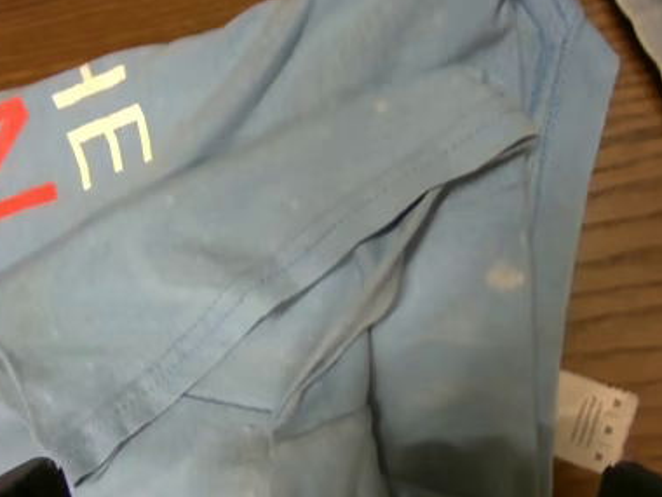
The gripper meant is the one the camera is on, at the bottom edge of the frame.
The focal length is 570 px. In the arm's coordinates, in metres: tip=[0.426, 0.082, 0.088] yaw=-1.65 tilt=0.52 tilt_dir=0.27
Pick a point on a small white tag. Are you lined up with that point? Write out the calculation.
Small white tag: pixel (598, 407)
Going straight down, the gripper lands at: (386, 409)
Offset right in the picture ≈ 0.065 m
Offset up in the picture ≈ 0.002 m
Picture right, in the arm's axes = (cos(yaw), sin(yaw)) = (cos(-1.65), sin(-1.65)) = (-0.079, -0.997)
Picture up, in the arm's axes = (-sin(yaw), cos(yaw)) = (0.997, -0.079)
Move = offset right * picture right + offset up * picture up = 0.065 * (-0.079, -0.997) + 0.002 * (0.997, -0.079) = (-0.003, -0.065) m
Target = tip + move = (0.426, 0.082) + (-0.003, -0.065) = (0.423, 0.017) m
Distance to move = sqrt((-0.003)^2 + (-0.065)^2) = 0.065 m
Lined up (within 0.02 m)? 0.065 >= 0.02, so no
